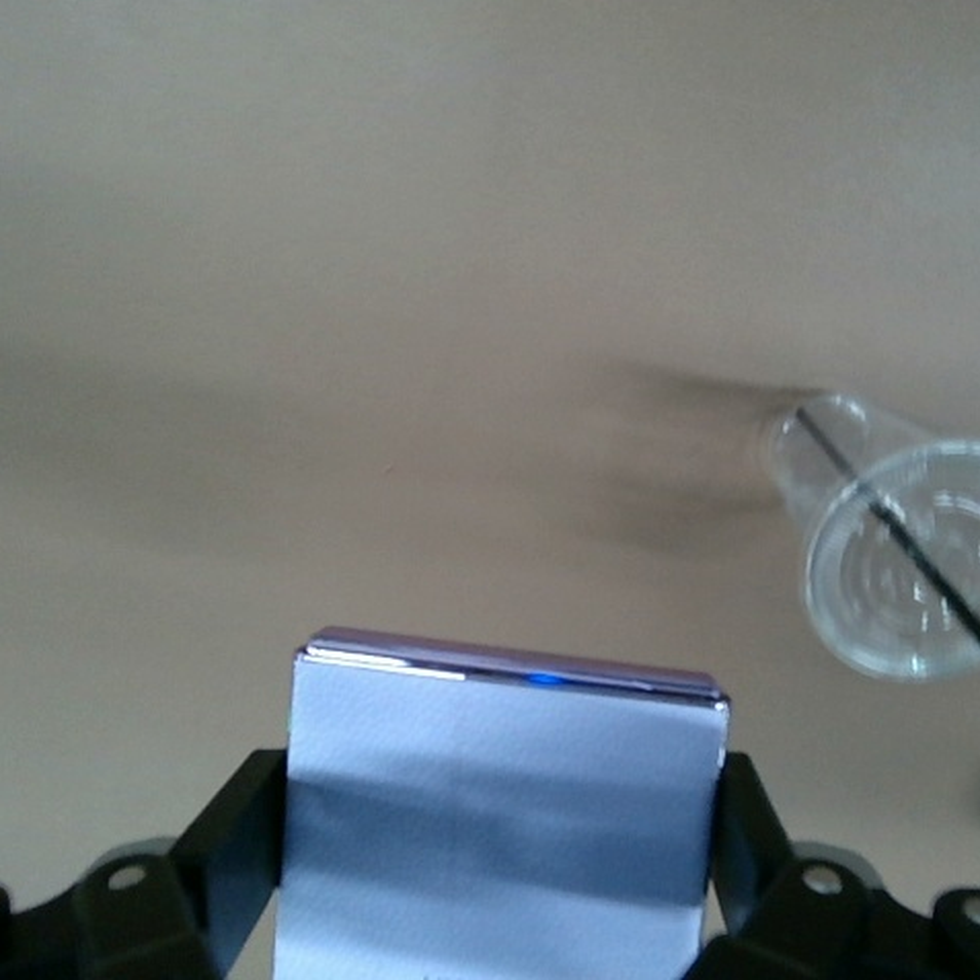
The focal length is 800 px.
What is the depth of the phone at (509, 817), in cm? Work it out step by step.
Physical size ≈ 7.1 cm
Edges: (287, 802), (709, 831)
Size in the image = √((709 - 287)² + (831 - 802)²) = 423 px
Distance = focal length · physical size / size in the image = 800 · 7.1 / 423 = 13.4 cm
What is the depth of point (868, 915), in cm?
10.4
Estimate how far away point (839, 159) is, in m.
0.378
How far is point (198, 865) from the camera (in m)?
0.115
